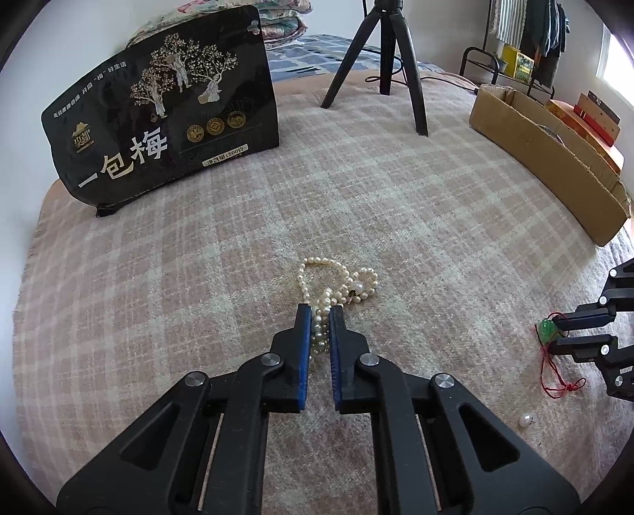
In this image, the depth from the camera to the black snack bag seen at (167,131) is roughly 16.9 cm.
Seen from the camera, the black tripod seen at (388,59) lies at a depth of 25.0 cm.
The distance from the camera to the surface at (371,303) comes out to 13.2 cm.
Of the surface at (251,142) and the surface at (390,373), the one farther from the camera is the surface at (251,142).
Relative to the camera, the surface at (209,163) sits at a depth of 20.6 cm.
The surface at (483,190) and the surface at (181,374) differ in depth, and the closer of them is the surface at (181,374).
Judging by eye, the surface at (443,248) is 15.0 cm from the camera.
